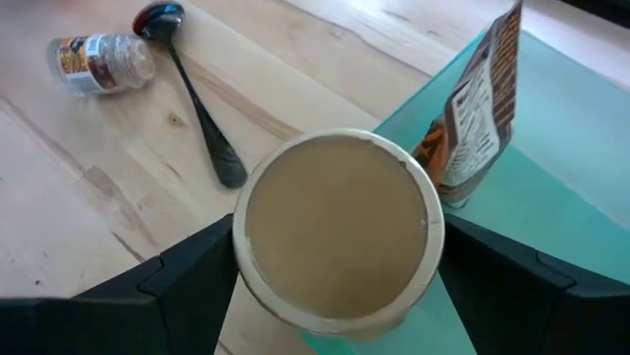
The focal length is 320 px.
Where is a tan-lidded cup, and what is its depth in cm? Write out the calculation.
Position in the image: (338, 232)
Edge pixels: (250, 177), (427, 286)
Apparent size = √((427 − 250)² + (286 − 177)²) = 208 px
Actual size ≈ 5.6 cm
Distance from the camera = focal length × actual size / apparent size = 320 × 5.6 / 208 = 8.6 cm
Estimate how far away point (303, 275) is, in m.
0.086
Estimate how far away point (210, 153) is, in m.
0.226
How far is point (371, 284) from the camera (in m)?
0.084
